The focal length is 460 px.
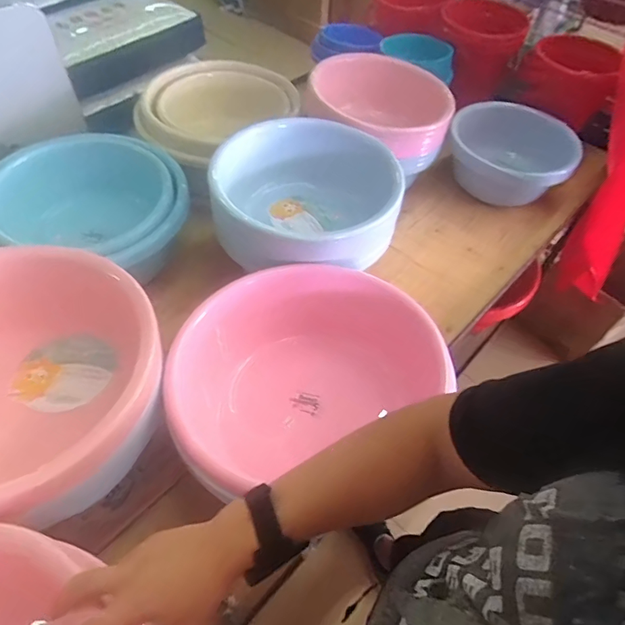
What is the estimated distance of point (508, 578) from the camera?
0.268 m

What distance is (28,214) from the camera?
36.10 inches

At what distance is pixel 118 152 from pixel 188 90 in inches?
15.23

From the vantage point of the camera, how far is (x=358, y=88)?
3.954 feet

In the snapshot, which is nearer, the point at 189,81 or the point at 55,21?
the point at 189,81

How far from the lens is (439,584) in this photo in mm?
371

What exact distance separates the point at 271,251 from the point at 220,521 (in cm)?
49.0

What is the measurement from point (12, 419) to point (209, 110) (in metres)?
0.935

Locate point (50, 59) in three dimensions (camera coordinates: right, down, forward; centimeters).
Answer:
(-60.9, -58.9, 107.4)

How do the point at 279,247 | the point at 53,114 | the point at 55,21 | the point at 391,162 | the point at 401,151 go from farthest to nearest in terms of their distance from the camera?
the point at 55,21 → the point at 53,114 → the point at 401,151 → the point at 391,162 → the point at 279,247

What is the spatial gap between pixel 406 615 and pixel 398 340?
43.2 centimetres

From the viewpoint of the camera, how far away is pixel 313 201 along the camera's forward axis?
1047 mm

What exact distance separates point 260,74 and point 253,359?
0.750 metres

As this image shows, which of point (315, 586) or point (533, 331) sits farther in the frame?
point (533, 331)

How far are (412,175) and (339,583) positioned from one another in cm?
109.2

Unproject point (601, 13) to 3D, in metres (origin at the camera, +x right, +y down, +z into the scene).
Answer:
(0.822, -0.849, 1.313)

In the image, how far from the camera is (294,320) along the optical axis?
0.774m

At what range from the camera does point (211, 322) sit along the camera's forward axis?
2.388 feet

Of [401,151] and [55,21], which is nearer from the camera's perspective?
[401,151]

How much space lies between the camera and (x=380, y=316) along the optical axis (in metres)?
0.760

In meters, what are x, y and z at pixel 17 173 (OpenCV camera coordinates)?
(-0.562, -0.265, 0.882)

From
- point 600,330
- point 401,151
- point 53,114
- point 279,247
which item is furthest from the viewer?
point 600,330

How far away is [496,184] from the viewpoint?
1.183 m
